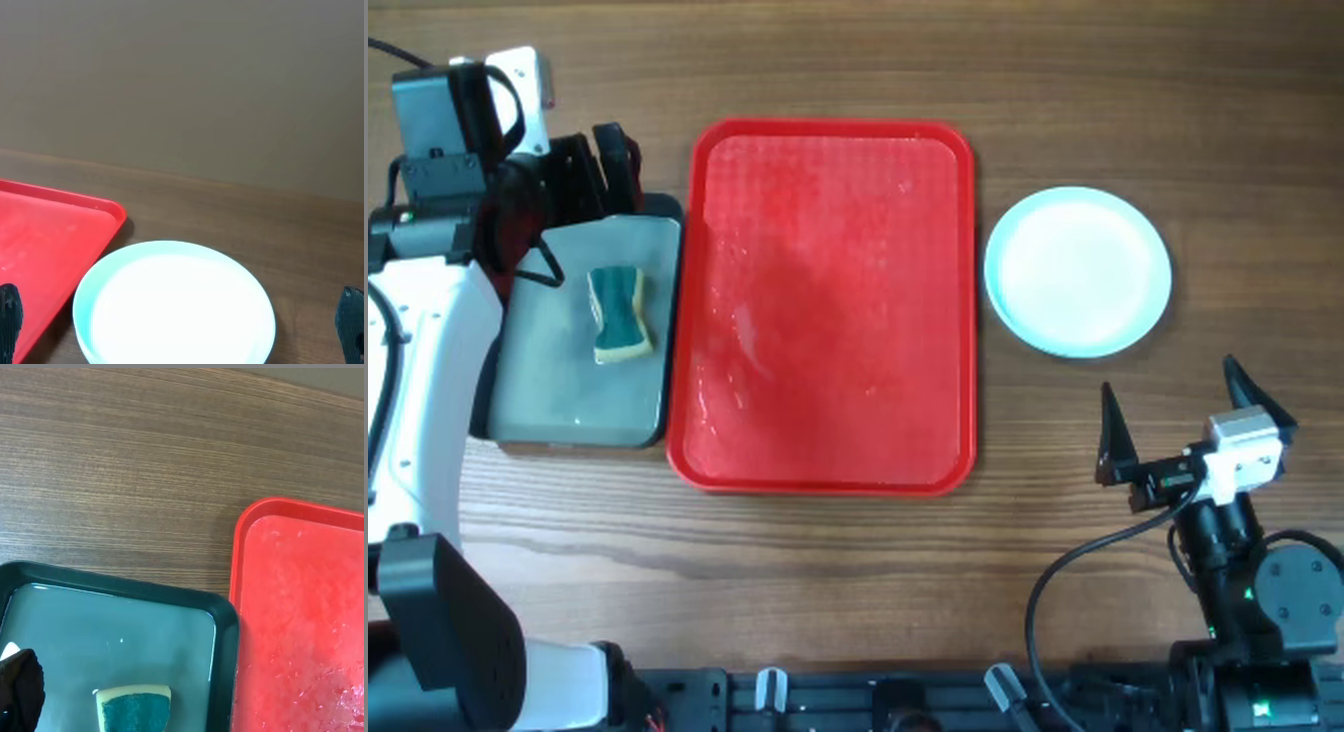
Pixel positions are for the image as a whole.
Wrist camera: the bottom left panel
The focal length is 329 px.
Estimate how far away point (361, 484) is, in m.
0.37
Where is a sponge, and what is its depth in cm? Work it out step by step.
Pixel: (132, 707)
Opposite edges: (97, 708), (170, 708)
Span in pixels = 170 − 97 = 73 px
Actual span ≈ 5.0 cm
Distance = focal length × actual span ÷ span in pixels = 329 × 5.0 ÷ 73 = 22.5 cm
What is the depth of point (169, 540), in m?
0.30
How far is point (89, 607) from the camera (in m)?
0.27
